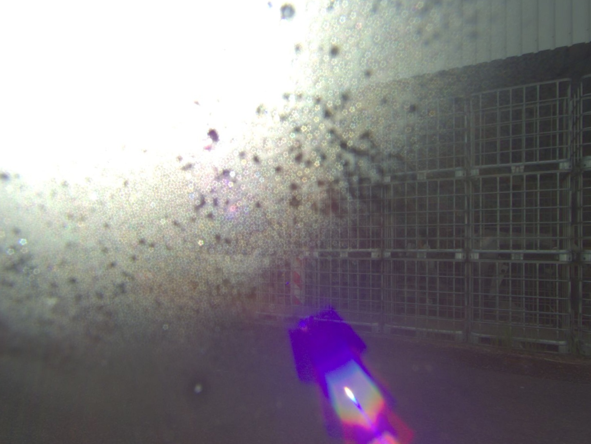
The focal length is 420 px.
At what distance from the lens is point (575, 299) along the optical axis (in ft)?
19.5

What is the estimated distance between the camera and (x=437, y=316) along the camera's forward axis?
25.3ft

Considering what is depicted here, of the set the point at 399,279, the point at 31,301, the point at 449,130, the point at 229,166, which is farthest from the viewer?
the point at 229,166

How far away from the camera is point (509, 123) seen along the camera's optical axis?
6002mm

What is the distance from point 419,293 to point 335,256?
1.66m

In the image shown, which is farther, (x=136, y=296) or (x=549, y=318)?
(x=136, y=296)

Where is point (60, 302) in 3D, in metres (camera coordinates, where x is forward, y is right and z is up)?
(9.75, -5.82, -1.90)

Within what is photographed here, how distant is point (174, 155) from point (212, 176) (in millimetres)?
3651

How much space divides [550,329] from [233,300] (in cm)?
668

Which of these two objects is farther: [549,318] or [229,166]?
[229,166]

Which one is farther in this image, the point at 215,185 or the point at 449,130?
the point at 215,185

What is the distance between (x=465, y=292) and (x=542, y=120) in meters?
2.88

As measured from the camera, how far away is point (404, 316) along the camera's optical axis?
25.2 feet

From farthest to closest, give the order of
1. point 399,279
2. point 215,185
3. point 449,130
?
point 215,185, point 399,279, point 449,130

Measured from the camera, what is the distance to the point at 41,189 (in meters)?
25.2

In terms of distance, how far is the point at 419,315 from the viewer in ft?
25.0

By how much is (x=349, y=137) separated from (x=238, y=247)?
8009 millimetres

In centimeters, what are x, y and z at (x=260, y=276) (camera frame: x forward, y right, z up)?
(953, -83, -121)

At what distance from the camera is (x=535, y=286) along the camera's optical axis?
23.4 feet

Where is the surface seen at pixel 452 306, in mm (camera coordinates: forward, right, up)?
(7465, 2717, -1428)

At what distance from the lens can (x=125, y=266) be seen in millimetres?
11018

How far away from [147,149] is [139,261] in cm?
649

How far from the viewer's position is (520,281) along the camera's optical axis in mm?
7048
